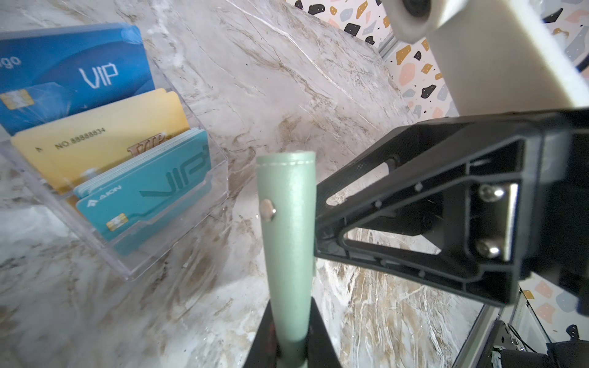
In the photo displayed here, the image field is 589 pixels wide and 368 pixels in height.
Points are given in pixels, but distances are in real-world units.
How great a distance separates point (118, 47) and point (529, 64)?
21.9cm

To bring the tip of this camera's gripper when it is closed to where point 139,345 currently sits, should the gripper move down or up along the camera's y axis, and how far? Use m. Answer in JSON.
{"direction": "down", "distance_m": 0.047}

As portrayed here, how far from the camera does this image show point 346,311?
240 millimetres

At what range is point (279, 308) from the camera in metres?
0.069

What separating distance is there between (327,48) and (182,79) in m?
0.372

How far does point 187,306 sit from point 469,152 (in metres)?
0.196

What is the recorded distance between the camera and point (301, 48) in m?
0.418

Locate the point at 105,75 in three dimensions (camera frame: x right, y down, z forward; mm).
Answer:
(-126, -75, 142)

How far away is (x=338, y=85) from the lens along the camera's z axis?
44.4 centimetres

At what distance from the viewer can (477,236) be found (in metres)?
0.083

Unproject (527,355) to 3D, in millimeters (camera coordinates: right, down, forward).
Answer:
(366, 232, 319)

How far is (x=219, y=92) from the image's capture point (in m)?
0.264

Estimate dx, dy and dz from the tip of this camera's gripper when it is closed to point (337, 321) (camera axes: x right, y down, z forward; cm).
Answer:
(5.3, 8.1, 13.4)

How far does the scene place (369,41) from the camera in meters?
0.677

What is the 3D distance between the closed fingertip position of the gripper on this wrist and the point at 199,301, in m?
0.109

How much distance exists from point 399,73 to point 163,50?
727 millimetres

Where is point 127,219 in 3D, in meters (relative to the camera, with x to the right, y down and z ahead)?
(-0.111, 0.017, 0.141)

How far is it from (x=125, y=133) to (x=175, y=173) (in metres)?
0.038

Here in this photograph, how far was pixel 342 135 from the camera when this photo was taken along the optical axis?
375 millimetres

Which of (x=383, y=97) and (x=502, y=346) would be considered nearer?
(x=502, y=346)

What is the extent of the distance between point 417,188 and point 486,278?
0.044 meters

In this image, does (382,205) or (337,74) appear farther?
(337,74)

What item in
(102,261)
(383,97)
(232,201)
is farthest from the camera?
(383,97)

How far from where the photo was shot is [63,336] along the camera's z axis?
0.416ft

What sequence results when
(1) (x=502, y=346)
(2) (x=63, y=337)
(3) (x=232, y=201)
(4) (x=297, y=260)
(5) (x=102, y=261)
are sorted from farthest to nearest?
(1) (x=502, y=346) > (3) (x=232, y=201) > (5) (x=102, y=261) > (2) (x=63, y=337) > (4) (x=297, y=260)

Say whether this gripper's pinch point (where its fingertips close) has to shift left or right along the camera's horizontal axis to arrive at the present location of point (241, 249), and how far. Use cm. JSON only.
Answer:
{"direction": "left", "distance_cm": 4.6}

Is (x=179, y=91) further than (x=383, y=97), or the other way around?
(x=383, y=97)
